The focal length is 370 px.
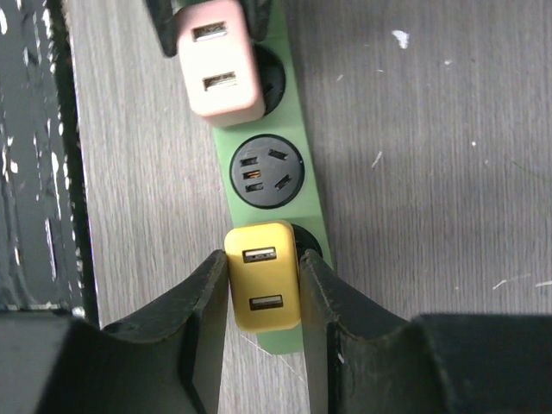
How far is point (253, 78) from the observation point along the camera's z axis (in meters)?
0.134

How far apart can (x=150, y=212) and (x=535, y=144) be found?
216 millimetres

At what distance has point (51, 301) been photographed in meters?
0.237

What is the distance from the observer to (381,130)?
0.204 metres

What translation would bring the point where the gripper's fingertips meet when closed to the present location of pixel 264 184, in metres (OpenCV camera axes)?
(-0.001, -0.031, 0.032)

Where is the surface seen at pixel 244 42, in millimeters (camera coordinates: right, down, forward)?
(-11, -58, 133)

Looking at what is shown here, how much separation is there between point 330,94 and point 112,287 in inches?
6.94

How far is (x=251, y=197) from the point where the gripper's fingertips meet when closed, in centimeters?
4.2

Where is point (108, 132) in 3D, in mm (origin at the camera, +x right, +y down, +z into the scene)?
(-101, -45, 224)

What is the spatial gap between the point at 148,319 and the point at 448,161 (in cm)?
17.9

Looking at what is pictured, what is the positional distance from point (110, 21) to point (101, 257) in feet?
0.466

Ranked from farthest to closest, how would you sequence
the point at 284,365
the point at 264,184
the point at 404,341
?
1. the point at 284,365
2. the point at 264,184
3. the point at 404,341

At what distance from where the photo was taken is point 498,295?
0.203 metres

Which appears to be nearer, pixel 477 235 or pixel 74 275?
pixel 477 235

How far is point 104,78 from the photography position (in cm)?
22.1

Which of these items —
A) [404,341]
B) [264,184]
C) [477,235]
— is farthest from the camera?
[477,235]

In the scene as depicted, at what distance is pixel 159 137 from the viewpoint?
220 mm

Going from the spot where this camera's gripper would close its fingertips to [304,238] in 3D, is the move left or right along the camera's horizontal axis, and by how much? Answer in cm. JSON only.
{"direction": "right", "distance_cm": 1.9}

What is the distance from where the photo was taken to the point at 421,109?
200mm

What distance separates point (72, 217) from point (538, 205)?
0.269m

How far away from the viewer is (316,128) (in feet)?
0.683

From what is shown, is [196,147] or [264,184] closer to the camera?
[264,184]

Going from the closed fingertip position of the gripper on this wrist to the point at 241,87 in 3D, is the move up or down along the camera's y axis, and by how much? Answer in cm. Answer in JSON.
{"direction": "up", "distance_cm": 6.2}

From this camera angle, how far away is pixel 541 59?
19.1cm

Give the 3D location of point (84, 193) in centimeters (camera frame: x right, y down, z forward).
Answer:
(-12.0, -0.8, 23.1)

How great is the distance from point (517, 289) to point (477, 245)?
32 millimetres
